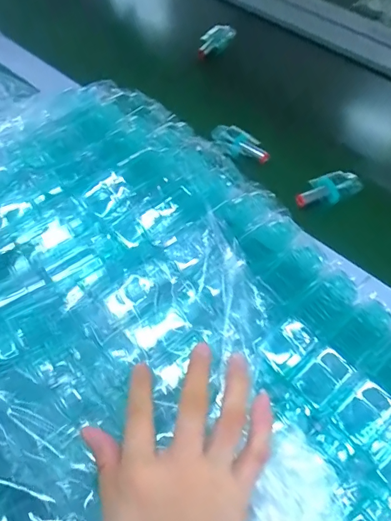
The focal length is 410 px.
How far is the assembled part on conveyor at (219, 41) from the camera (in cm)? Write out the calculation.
Edge pixels: (199, 56), (231, 26)
Physical size ≈ 6.6 cm
Size in pixels = sqrt((231 - 199)^2 + (56 - 26)^2) = 44 px
Distance from the camera = focal length * physical size / size in pixels = 410 * 6.6 / 44 = 61.5 cm
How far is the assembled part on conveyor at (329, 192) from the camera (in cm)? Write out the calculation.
Edge pixels: (295, 202), (359, 179)
Physical size ≈ 7.7 cm
Size in pixels = sqrt((359 - 295)^2 + (202 - 179)^2) = 68 px
Distance from the camera = focal length * physical size / size in pixels = 410 * 7.7 / 68 = 46.4 cm
